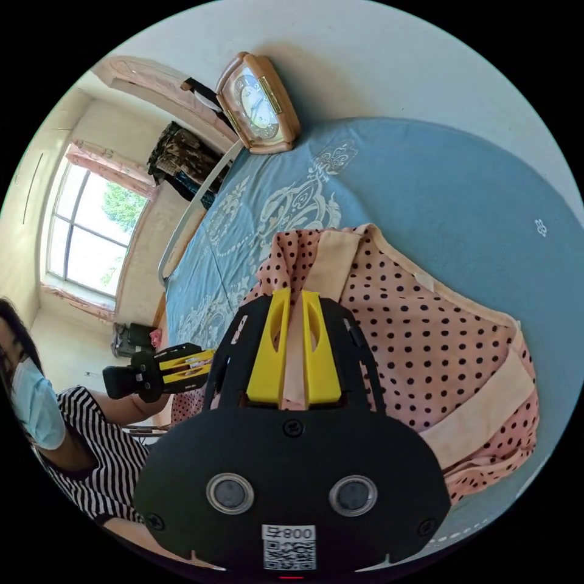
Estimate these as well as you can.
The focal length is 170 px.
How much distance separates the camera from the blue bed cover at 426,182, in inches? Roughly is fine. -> The blue bed cover at 426,182 is at a depth of 6 inches.
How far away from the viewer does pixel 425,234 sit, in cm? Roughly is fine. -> Seen from the camera, pixel 425,234 lies at a depth of 15 centimetres.
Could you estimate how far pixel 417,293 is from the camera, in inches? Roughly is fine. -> In this image, the depth of pixel 417,293 is roughly 6 inches.
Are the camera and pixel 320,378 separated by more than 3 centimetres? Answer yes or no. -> Yes.
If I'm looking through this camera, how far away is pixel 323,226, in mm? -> Seen from the camera, pixel 323,226 lies at a depth of 255 millimetres.
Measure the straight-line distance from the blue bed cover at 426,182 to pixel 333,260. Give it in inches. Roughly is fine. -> The straight-line distance between the blue bed cover at 426,182 and pixel 333,260 is 7 inches.
